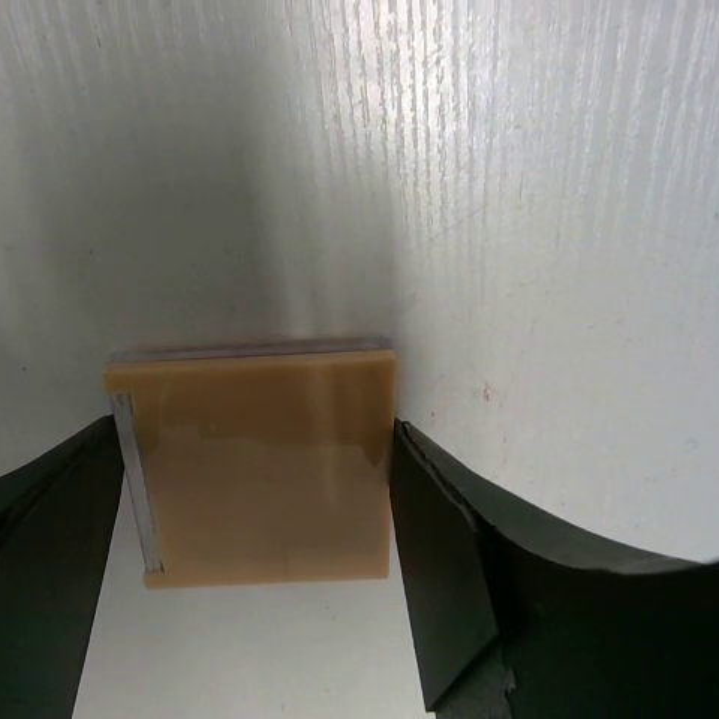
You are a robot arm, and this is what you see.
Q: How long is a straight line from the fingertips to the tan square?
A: 10 millimeters
